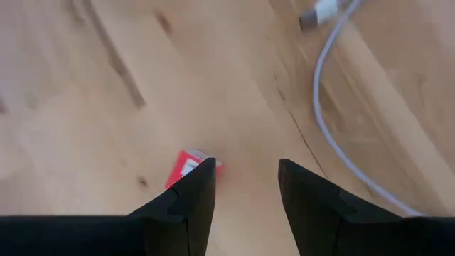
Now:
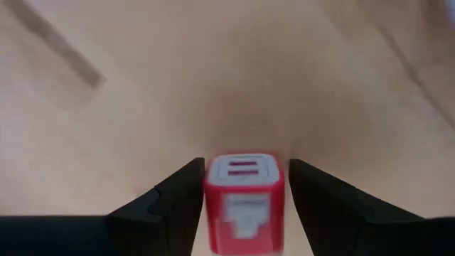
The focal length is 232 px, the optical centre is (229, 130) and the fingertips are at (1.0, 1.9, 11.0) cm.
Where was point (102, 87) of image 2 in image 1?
[142, 107]
